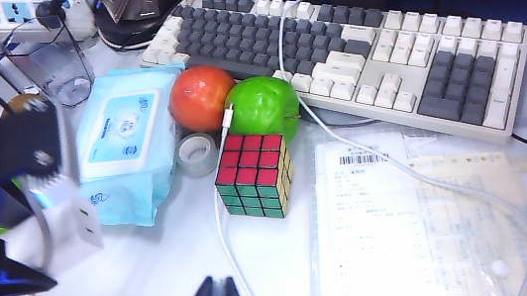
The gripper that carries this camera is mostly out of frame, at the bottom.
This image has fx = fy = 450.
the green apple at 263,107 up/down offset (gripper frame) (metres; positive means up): -0.149
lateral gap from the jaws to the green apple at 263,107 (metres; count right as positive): 0.005
